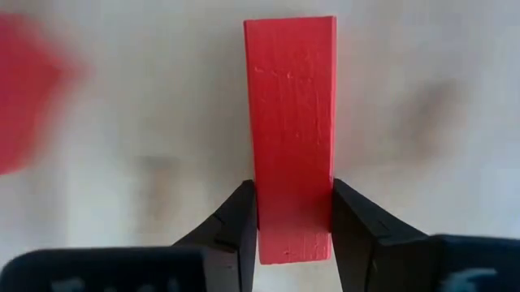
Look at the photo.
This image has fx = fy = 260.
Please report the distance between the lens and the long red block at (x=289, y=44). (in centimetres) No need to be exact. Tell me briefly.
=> The long red block at (x=289, y=44) sits about 8 cm away.
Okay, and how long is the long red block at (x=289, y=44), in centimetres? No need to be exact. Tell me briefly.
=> It measures roughly 8 cm.
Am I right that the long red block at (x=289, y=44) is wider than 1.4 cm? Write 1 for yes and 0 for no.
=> 1
